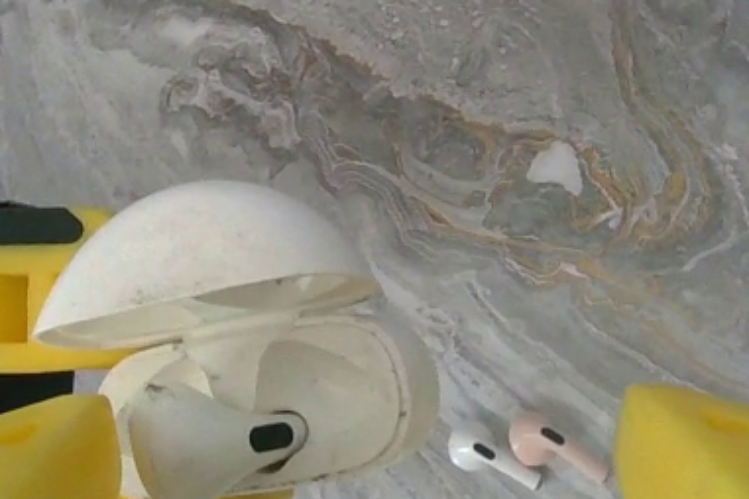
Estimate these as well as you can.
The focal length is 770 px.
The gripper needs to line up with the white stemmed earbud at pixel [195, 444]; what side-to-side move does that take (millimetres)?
left: 22
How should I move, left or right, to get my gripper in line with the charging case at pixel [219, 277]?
left
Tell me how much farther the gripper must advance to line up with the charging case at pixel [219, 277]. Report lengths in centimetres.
0.6
